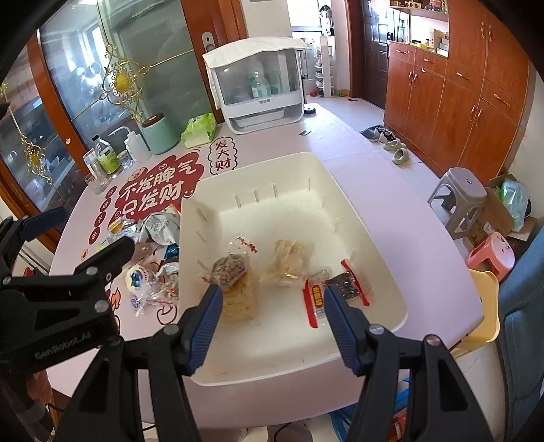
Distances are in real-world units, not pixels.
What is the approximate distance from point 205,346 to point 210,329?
1.1 cm

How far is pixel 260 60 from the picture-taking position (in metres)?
0.430

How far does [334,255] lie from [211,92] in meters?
0.712

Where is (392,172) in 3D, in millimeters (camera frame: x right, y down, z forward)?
(280, -144, 413)

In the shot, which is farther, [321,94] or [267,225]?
[321,94]

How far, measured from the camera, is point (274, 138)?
0.559 metres

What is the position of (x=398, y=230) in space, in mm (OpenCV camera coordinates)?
(227, -6, 326)

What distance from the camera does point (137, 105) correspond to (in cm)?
55.7

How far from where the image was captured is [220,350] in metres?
0.255

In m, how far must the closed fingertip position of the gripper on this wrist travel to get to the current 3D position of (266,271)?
0.157

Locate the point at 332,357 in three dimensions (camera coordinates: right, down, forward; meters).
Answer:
(0.055, 0.114, 0.162)

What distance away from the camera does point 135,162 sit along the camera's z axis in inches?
26.05

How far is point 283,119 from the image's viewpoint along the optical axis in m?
0.595

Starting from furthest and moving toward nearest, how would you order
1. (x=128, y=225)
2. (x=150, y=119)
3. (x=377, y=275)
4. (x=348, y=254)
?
(x=150, y=119) > (x=128, y=225) > (x=348, y=254) > (x=377, y=275)

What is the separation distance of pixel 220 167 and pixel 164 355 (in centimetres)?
50.8

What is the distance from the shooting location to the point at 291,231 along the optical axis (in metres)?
0.357

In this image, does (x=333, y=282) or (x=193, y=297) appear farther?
(x=333, y=282)

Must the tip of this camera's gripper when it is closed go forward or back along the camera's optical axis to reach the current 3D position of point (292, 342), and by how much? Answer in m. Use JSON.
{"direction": "forward", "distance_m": 0.122}

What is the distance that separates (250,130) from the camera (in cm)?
59.6

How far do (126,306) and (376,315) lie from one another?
16.88 inches

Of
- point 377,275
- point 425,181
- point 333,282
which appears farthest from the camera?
point 425,181

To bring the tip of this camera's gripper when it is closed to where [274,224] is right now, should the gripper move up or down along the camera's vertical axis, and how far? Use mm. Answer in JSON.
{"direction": "up", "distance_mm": 53}

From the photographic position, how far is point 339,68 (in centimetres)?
227.6

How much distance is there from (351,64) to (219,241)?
10.644 ft

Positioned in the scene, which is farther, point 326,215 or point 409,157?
point 409,157

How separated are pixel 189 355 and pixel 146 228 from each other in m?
0.337

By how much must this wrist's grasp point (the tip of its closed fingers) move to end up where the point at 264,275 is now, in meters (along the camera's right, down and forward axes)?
(-0.012, 0.021, 0.153)
